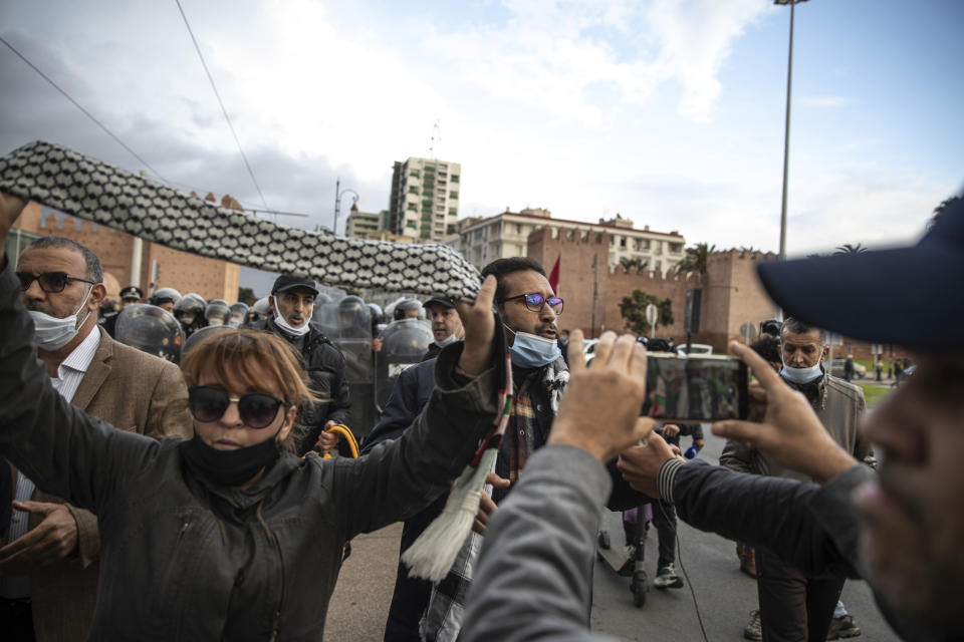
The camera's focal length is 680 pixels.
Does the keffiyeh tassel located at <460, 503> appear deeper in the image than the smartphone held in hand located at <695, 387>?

Yes

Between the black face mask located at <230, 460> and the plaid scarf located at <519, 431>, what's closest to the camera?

The black face mask

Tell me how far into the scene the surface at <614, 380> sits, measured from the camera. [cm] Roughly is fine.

78 cm

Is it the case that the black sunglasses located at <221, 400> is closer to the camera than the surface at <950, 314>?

No

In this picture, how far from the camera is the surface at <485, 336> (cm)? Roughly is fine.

105 cm

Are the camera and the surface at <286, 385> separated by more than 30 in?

Yes

